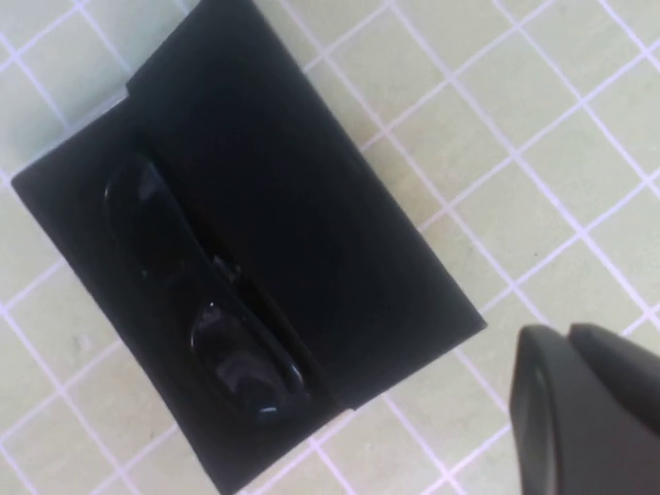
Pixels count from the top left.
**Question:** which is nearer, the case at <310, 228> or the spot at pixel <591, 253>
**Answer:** The case at <310, 228>.

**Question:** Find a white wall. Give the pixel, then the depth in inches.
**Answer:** No white wall in this image.

